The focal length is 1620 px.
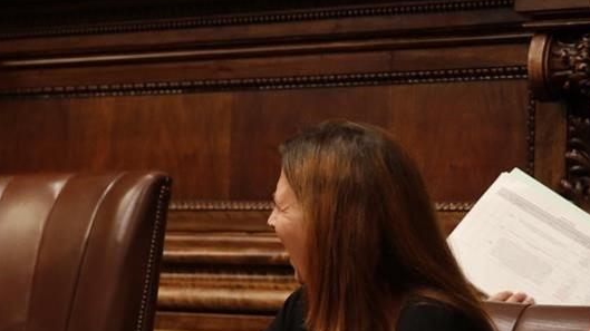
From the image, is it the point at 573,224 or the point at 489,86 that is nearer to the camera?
the point at 573,224

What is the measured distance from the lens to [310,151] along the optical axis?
7.33ft

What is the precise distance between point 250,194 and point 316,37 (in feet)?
1.23

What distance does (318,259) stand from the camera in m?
2.20

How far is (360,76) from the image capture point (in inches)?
138

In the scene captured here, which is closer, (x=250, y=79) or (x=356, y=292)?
(x=356, y=292)

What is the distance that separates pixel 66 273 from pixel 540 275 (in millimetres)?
825

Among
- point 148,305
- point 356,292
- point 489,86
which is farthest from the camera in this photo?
point 489,86

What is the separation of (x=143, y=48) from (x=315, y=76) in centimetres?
45

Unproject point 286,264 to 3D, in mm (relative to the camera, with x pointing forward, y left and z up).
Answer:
(3419, 19, -209)

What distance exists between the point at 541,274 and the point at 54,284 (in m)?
0.85

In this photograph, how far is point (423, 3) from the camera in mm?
3440

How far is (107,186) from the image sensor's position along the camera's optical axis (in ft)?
9.40

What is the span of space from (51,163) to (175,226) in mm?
400

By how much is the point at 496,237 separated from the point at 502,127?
519mm

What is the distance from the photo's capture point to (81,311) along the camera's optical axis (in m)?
2.81

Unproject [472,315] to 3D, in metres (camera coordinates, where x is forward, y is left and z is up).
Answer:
(2.17, -0.23, -0.20)

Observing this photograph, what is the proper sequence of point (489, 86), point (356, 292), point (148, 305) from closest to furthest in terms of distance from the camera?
1. point (356, 292)
2. point (148, 305)
3. point (489, 86)

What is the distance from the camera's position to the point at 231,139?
3.64 metres

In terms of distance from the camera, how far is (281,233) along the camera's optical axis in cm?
224

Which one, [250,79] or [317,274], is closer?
[317,274]

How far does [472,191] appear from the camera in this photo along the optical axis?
337 cm

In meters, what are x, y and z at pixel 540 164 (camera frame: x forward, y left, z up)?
(3.23, -0.48, 0.00)
